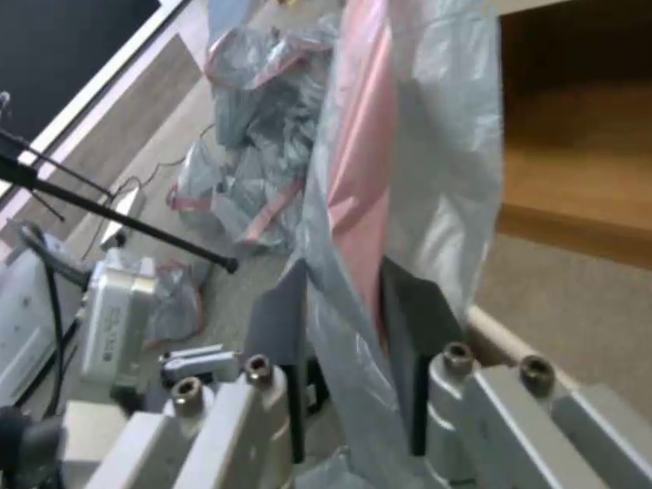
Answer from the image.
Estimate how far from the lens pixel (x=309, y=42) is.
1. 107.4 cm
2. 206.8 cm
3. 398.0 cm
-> 1.
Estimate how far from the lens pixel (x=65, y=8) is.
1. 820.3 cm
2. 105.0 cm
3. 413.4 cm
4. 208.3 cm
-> 3.
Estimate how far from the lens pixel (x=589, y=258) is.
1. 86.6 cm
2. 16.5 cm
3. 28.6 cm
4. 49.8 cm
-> 4.
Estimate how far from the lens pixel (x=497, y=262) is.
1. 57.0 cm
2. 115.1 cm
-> 1.
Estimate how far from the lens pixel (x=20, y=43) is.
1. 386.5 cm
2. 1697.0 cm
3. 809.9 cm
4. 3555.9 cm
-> 1.
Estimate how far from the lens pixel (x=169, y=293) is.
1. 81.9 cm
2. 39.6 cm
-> 1.
